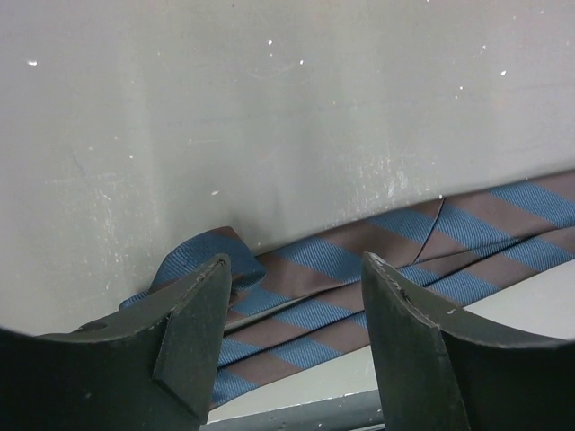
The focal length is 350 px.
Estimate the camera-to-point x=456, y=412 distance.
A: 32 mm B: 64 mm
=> B
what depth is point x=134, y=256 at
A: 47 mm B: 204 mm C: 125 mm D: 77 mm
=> B
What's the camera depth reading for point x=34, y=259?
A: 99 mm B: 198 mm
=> B
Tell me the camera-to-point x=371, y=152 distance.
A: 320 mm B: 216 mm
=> B
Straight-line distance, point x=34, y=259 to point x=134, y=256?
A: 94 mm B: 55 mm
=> B
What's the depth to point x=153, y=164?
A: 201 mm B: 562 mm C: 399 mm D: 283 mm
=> A
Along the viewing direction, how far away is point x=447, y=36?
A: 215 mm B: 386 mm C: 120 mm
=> A
